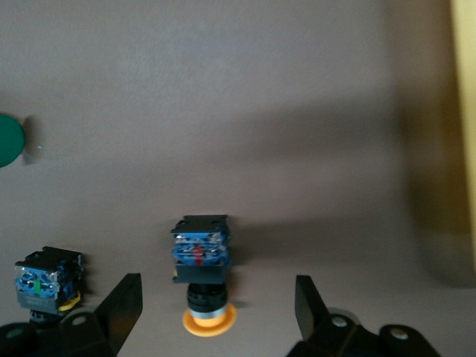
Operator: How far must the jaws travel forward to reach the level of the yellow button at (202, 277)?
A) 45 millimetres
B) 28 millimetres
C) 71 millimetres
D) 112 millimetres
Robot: B
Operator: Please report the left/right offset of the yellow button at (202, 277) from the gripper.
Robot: left: 14 millimetres
